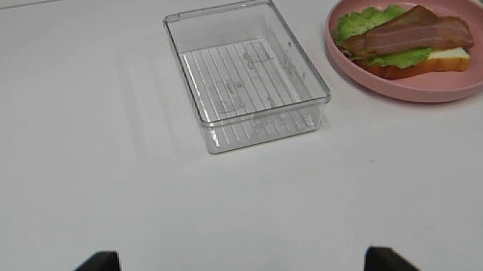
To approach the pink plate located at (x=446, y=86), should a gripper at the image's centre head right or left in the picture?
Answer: Right.
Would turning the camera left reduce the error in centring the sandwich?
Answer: No.
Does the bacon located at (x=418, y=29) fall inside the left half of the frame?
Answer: No.
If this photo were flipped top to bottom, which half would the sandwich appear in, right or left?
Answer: Right.
